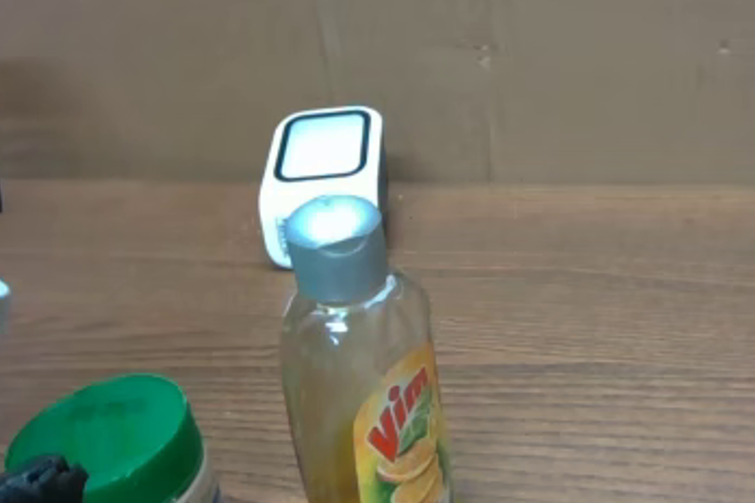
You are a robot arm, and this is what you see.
Is it wrong to say the bottle at 361,389 isn't to the right of the jar?
[A] no
[B] yes
Answer: [B] yes
In the camera view, is neither 'the gripper is left of the jar' nor 'the jar is right of the gripper' false?
[A] yes
[B] no
Answer: [B] no
